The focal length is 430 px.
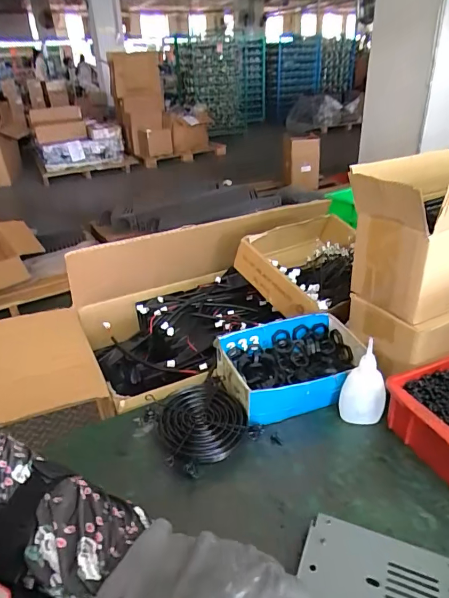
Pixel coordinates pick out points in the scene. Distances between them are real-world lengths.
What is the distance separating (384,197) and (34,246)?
2.549m

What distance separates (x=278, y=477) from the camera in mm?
400

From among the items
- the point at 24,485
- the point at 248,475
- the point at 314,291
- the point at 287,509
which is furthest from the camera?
the point at 314,291

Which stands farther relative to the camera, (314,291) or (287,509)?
(314,291)

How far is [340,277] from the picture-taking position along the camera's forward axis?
2.152 ft

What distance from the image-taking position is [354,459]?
41.7 cm

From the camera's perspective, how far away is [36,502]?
0.959ft

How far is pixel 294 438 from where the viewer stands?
1.462 feet

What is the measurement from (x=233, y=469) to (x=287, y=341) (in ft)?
0.608

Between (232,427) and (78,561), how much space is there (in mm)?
188

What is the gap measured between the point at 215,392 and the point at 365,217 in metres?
0.247

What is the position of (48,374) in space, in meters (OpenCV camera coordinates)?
(-0.234, 0.101, 0.566)

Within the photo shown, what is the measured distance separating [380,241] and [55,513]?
38.3 centimetres

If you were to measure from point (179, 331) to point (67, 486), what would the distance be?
35.2 centimetres

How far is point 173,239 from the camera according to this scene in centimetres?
68.9

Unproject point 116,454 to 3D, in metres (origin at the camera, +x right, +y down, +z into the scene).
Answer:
(-0.110, 0.159, 0.434)

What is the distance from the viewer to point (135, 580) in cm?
25.9

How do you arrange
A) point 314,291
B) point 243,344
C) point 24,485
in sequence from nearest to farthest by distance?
point 24,485 < point 243,344 < point 314,291

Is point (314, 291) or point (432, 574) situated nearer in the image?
point (432, 574)

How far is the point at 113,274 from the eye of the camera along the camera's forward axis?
2.378ft

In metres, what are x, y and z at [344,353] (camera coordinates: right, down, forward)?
(0.148, 0.067, 0.526)

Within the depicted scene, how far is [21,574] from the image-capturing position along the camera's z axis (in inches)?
11.70

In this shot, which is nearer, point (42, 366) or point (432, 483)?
point (432, 483)
